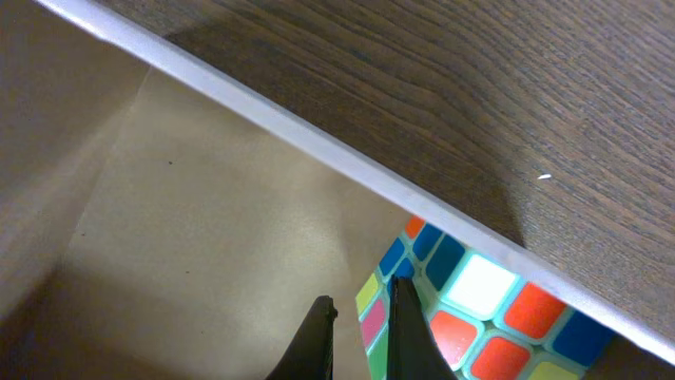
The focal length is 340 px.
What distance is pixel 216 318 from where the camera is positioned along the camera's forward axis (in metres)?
0.160

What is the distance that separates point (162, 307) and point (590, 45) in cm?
22.1

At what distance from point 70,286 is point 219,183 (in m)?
0.085

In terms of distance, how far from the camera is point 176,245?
0.153 metres

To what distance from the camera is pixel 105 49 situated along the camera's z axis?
0.136 meters

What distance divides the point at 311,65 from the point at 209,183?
6.6cm

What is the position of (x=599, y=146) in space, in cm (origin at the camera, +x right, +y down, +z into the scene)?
(11.9, -1.9, 15.2)

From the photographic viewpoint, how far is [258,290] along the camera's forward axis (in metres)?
0.159

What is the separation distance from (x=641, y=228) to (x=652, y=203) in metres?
0.013

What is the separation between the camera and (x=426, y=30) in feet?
0.458

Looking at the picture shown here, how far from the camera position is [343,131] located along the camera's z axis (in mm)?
146

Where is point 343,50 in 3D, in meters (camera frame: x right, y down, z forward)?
(0.004, -0.057, 0.140)

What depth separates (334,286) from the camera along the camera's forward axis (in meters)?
0.160

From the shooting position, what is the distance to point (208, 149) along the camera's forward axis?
0.474ft

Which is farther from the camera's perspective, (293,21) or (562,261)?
(562,261)

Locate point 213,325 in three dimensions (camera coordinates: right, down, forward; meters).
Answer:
(-0.057, 0.065, 0.161)

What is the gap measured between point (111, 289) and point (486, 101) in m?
0.187

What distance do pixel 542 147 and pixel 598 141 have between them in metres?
0.026

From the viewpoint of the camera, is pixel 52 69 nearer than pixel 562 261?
Yes

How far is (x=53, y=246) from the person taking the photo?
5.90 inches
